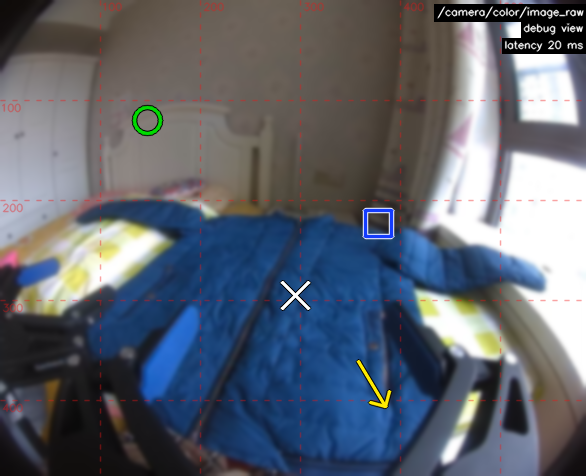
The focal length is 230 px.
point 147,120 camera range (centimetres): 126.2
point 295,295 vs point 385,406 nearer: point 385,406
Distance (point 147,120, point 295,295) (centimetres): 171.4
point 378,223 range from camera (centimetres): 109.6
